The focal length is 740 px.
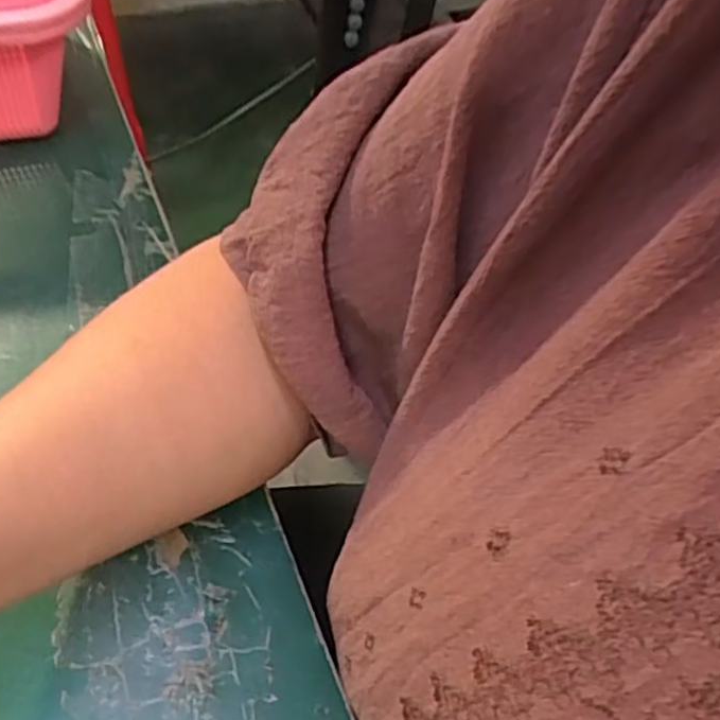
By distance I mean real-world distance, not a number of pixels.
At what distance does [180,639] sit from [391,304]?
148mm

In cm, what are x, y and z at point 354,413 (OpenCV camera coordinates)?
(-0.4, 2.1, 27.2)

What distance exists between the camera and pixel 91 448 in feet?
0.758

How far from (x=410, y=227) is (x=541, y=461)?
93 mm

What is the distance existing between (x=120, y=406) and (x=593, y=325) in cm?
14.5

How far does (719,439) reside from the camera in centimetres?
16.9

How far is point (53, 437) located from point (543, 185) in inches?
6.16

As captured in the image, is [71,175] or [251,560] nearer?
[251,560]

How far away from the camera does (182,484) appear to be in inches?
10.29

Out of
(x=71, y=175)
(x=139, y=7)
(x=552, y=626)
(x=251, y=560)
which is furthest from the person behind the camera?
(x=139, y=7)

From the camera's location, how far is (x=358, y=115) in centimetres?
27.3

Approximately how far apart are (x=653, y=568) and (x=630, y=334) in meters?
0.053

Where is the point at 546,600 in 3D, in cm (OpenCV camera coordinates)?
(4.3, 5.9, 18.2)

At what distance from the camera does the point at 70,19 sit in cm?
39.8

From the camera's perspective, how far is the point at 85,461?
0.749 ft

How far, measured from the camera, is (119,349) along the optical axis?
0.257 meters

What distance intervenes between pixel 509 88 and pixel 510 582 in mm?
130

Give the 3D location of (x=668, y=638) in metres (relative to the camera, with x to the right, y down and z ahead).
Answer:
(0.064, 0.061, 0.167)

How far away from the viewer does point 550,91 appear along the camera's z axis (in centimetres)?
22.2

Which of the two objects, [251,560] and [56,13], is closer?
[251,560]

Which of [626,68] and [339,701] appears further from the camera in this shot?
[339,701]

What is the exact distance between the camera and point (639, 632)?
169 millimetres

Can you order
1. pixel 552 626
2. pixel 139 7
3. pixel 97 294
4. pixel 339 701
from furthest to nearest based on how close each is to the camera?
pixel 139 7 → pixel 97 294 → pixel 339 701 → pixel 552 626
